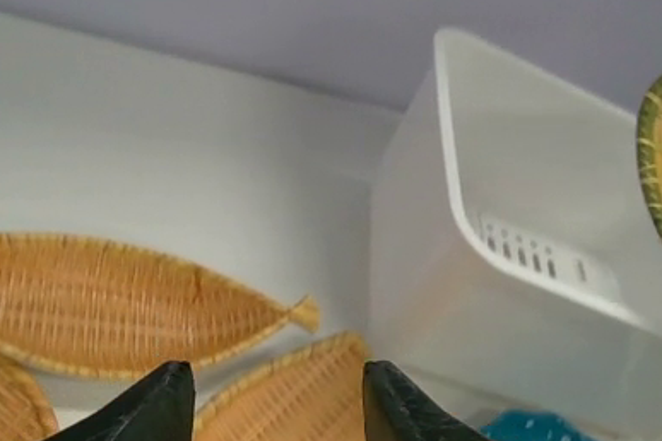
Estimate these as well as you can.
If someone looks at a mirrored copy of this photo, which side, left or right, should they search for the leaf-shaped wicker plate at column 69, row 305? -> right
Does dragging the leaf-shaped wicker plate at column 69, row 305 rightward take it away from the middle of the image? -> no
